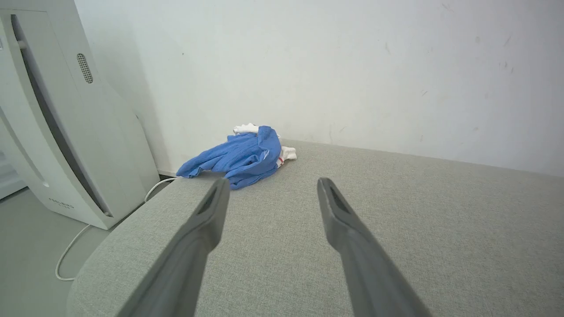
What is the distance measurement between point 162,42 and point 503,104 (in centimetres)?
105.9

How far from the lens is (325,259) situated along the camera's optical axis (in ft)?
0.860

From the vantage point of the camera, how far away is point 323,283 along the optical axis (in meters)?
0.240

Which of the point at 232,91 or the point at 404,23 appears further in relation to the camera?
the point at 232,91

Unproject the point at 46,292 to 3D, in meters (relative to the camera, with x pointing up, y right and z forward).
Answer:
(-0.385, -0.738, 0.621)

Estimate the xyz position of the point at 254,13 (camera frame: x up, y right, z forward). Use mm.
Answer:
(452, -80, 618)

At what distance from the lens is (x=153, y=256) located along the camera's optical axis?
0.929 ft

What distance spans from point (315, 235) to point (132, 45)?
968 mm

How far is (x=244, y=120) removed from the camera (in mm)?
794

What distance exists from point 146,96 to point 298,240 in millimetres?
936

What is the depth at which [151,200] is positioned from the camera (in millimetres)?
404

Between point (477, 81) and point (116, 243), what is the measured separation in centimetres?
84.6

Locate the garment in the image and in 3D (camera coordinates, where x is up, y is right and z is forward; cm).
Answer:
(239,156), at (2.2, -7.9, 40.0)

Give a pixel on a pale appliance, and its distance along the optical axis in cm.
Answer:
(57,131), 62.3 cm

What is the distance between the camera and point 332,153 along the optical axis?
498mm

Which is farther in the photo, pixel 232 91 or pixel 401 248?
pixel 232 91

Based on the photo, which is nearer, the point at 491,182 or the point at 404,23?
the point at 491,182

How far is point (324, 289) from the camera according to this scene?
236 mm

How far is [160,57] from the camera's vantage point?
0.780m
